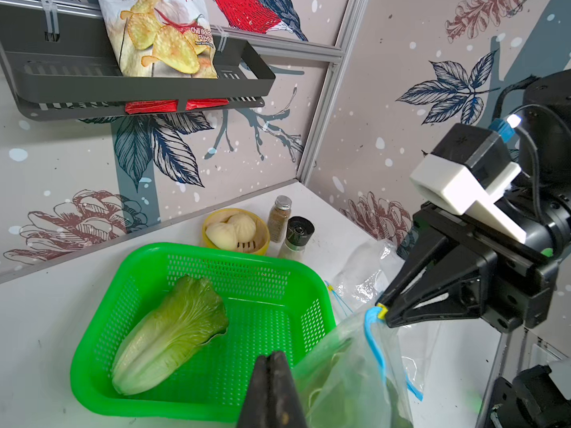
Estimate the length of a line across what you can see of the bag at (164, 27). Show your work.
Actual span ≈ 15.1 cm
Edges: (106, 27), (209, 27)
Apparent span = 209 - 106 = 103 px
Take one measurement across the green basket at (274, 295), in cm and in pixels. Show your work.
Actual span ≈ 26.1 cm
Edges: (192, 419), (216, 250)
Apparent span = √((216 - 192)² + (419 - 250)²) = 171 px
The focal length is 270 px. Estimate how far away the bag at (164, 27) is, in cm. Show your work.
Depth = focal length · actual span / apparent span = 270 · 15.1 / 103 = 39.6 cm
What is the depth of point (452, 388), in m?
0.528
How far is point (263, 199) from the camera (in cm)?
89.3
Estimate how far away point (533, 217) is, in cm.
20.6
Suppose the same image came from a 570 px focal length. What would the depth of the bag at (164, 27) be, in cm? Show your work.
Depth = focal length · actual span / apparent span = 570 · 15.1 / 103 = 83.6 cm
